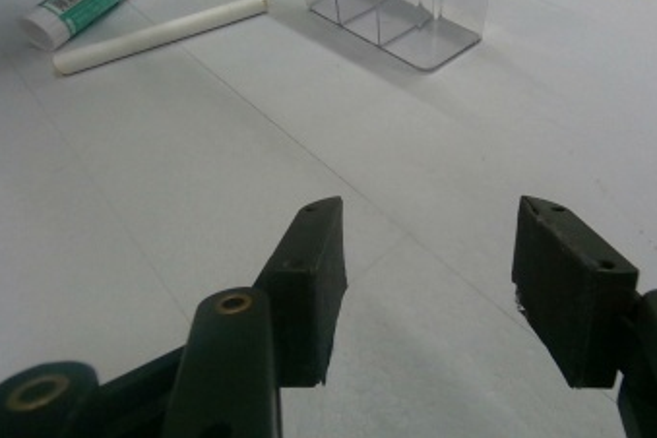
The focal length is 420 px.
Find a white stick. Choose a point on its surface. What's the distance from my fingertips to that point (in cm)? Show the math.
Where the fingertips would meet: pixel (426, 231), depth: about 11.2 cm
White stick: pixel (161, 35), depth: about 28.7 cm
Forward = object depth - fingertip depth = 28.7 - 11.2 = 17.5 cm
Right of the fingertips: about -16.7 cm
Down from the fingertips: about -12.4 cm
Straight-line distance = sqrt(forward^2 + right^2 + down^2) = sqrt(17.5^2 + (-16.7)^2 + (-12.4)^2) = 27.2 cm
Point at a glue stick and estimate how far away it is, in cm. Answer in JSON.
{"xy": [78, 4], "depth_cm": 29.7}
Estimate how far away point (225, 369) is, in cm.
5.5
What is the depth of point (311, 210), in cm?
9.8
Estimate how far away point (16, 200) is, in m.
0.210
